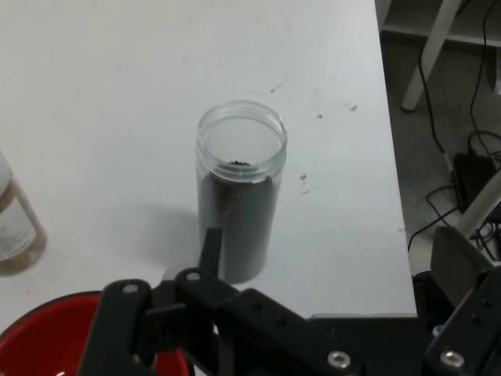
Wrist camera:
**Can the hand, opened 5 cm, get around the dark jar at pixel (239, 193)? (Y/N)**
N

**What's the straight distance from the dark jar at pixel (239, 193) over to the red bowl at pixel (39, 341) (cm)?**
Just about 19 cm.

**What's the depth to the red bowl at pixel (39, 341) (cm)?**
That's 36 cm.

